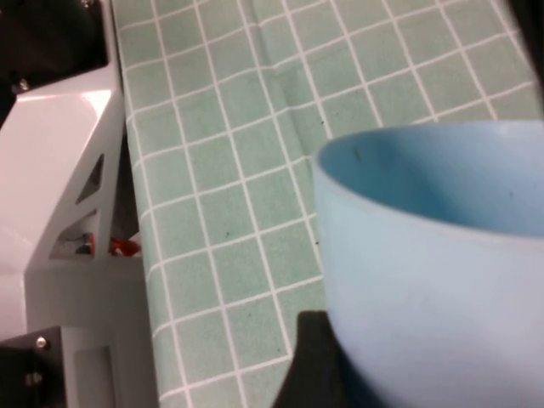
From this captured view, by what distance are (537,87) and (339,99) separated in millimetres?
152

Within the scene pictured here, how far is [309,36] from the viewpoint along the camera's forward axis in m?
0.458

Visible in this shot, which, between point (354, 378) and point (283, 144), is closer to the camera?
point (354, 378)

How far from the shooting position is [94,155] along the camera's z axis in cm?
50.2

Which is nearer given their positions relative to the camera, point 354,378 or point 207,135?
point 354,378

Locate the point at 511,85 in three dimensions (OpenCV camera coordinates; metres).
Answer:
(0.194, -0.099, 0.408)

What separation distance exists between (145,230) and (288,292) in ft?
0.429

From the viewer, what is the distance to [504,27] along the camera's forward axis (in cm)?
42.9

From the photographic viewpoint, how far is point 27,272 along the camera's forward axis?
0.502m

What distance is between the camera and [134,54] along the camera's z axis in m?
0.486

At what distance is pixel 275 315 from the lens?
1.232 ft

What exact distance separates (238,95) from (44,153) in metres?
0.197

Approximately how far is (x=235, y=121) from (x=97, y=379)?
0.891ft

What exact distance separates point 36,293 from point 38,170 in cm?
12.1

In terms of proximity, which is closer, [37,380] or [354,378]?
[354,378]

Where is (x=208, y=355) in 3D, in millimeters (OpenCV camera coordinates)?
(-41, 106, 375)

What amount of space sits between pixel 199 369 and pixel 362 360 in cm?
30.5

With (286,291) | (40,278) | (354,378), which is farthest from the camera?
(40,278)

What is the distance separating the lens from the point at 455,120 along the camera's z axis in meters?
0.405

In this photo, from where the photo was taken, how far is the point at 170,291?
15.64 inches

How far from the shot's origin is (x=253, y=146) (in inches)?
16.85

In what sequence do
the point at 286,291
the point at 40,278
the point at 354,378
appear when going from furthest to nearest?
the point at 40,278
the point at 286,291
the point at 354,378

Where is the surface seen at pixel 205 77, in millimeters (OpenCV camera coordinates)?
(-54, -119, 462)
